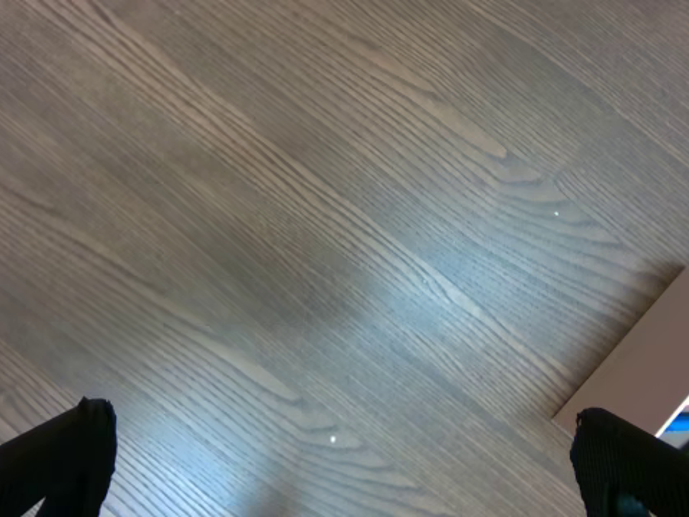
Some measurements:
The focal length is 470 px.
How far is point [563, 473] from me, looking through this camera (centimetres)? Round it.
about 42 cm

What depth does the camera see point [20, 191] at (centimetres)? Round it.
about 41 cm

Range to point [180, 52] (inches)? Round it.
about 16 in

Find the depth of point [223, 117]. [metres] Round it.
about 0.41 m

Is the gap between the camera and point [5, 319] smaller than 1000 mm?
yep

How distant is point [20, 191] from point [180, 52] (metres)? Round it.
about 0.18 m

